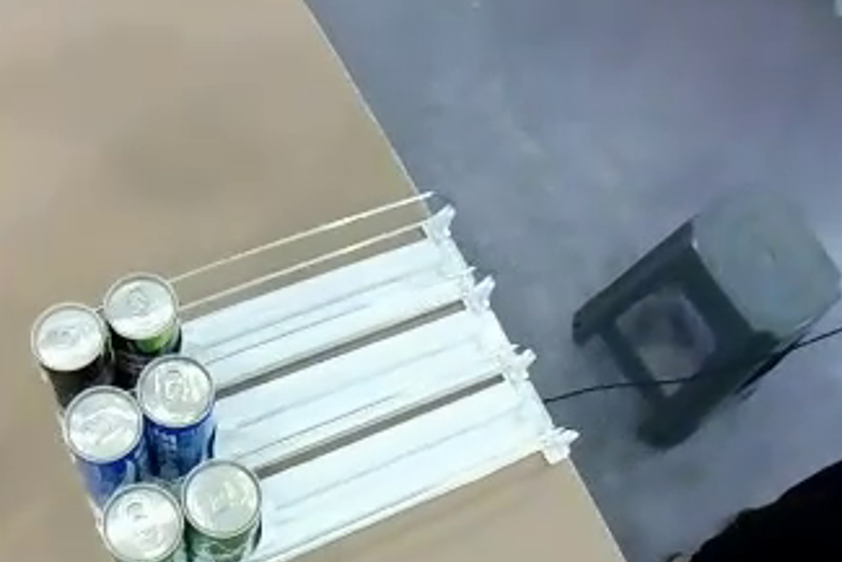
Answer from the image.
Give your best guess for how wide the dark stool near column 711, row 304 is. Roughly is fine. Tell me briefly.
Close to 297 millimeters.
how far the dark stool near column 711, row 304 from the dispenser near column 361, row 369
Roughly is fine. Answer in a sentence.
That's roughly 945 millimeters.
